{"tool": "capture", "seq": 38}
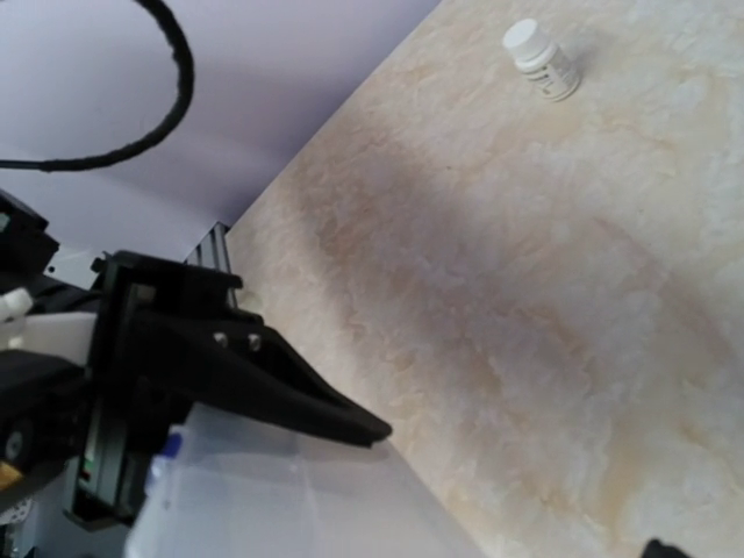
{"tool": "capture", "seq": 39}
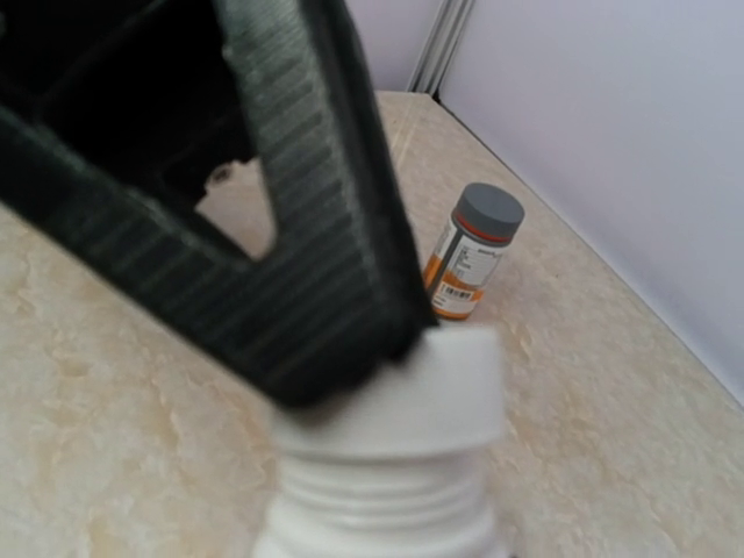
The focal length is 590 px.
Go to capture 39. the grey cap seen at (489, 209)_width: 4.9 centimeters
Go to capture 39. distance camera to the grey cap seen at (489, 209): 43.8 centimeters
